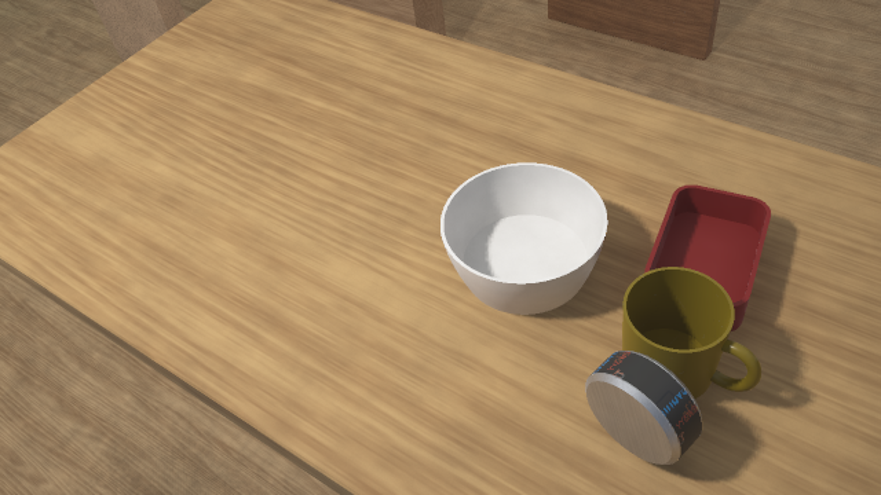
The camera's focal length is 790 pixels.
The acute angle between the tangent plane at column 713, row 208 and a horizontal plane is 90°.
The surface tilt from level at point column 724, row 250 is 0°.
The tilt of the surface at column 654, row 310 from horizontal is 87°.
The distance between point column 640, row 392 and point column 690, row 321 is 0.136 m.
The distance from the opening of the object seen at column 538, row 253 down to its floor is 0.055 m.
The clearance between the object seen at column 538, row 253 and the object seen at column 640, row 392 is 0.080 m.
